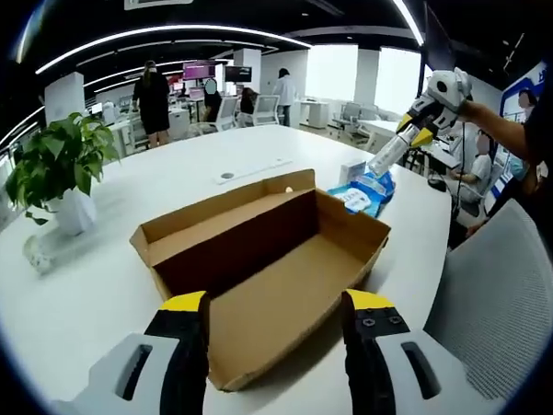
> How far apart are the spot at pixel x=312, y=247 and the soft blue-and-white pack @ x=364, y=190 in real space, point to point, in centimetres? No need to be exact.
24
